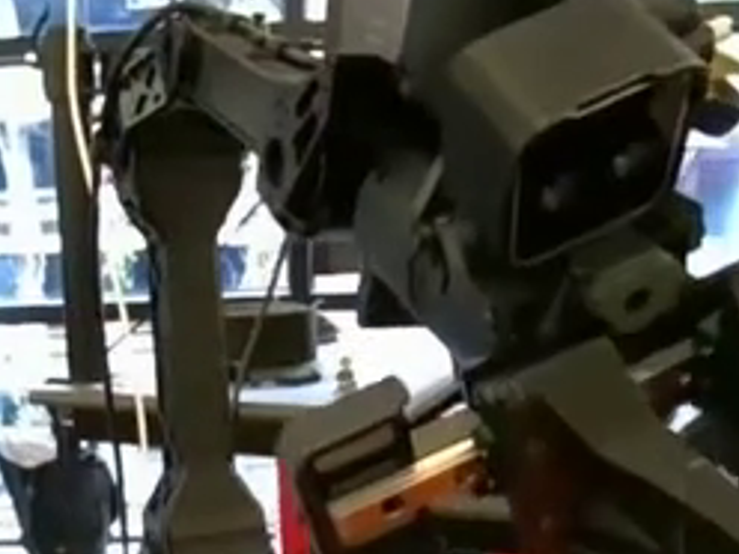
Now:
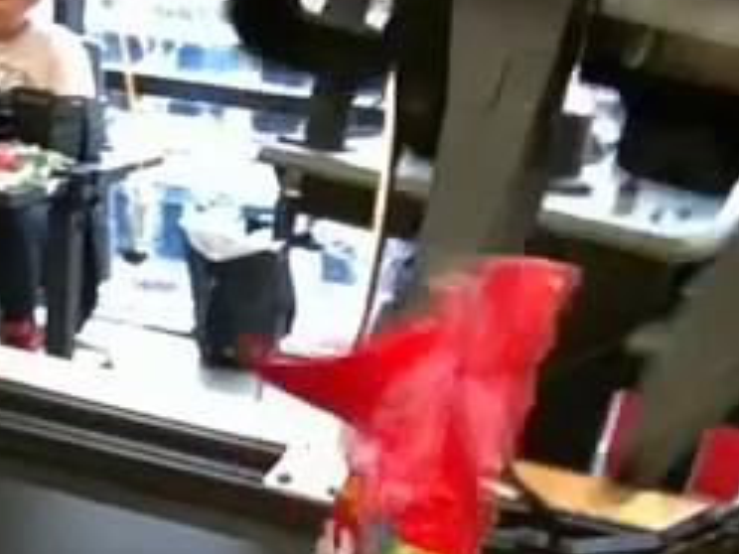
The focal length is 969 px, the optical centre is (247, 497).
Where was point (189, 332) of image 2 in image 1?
[17, 539]
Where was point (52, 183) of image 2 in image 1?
out of view
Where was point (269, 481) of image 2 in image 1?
out of view
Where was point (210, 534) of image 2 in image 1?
out of view
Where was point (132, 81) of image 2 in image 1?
out of view
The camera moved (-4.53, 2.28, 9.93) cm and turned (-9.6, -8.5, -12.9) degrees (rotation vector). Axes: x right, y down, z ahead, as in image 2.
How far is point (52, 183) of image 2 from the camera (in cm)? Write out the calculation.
Match in image 1: out of view, so can't triangulate
Depth ≈ 185.9 cm
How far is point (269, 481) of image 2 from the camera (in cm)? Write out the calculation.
Match in image 1: out of view, so can't triangulate
Depth ≈ 57.8 cm
